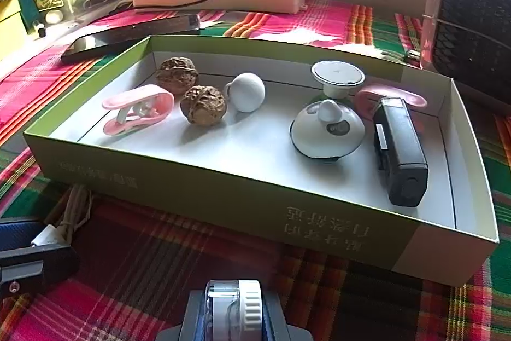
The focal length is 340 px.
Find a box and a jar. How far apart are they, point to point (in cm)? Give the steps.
Box: pixel (259, 216), depth ≈ 13.8 cm
Jar: pixel (234, 315), depth ≈ 10.4 cm
Offset across the image ≈ 3.3 cm
Depth offset = 13.8 - 10.4 = 3.4 cm
Total distance = sqrt(offset across the image^2 + depth offset^2) = sqrt(3.3^2 + 3.4^2) = 4.7 cm
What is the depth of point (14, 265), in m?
0.117
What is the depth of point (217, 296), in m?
0.109
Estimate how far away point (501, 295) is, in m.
0.120
